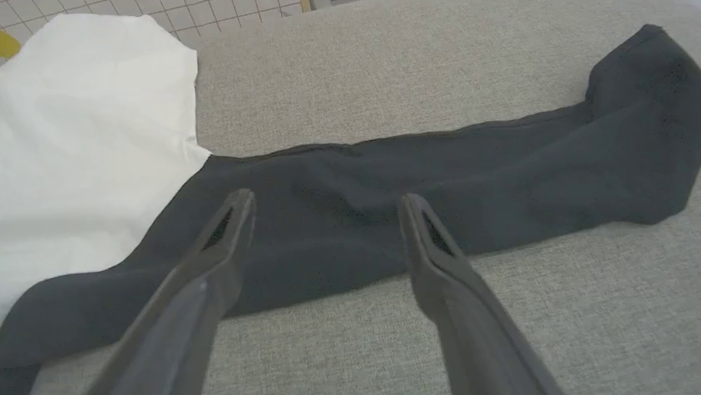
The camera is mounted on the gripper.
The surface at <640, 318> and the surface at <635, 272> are 0.8 inches apart.
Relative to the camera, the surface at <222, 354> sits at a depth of 6.5 inches.
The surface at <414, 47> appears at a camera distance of 11.2 inches.
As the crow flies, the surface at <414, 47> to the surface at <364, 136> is 4.0 inches.
